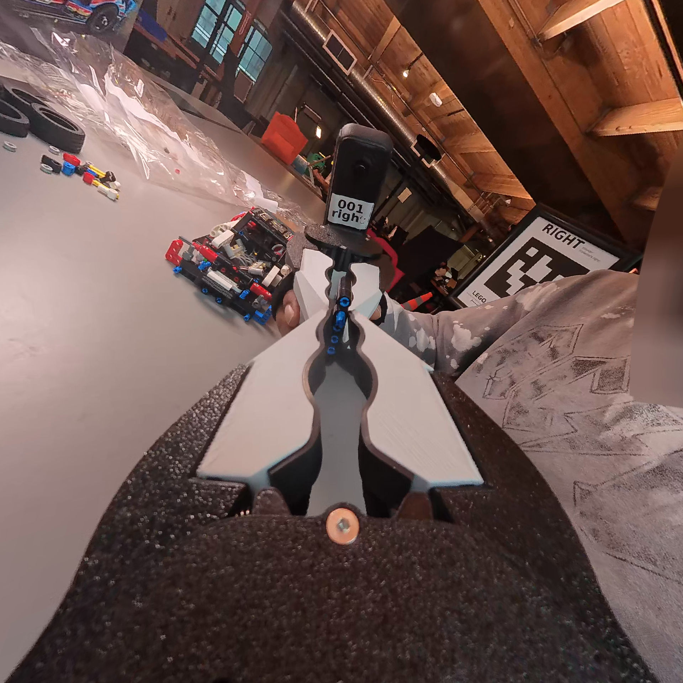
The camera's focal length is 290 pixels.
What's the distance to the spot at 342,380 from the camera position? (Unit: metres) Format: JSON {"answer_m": 0.359}
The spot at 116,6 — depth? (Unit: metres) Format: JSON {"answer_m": 0.435}
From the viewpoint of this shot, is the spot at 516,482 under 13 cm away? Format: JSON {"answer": true}
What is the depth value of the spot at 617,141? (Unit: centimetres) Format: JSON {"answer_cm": 344.1}
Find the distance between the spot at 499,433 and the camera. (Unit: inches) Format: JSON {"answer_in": 2.9}
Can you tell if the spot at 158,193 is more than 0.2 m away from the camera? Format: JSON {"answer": true}
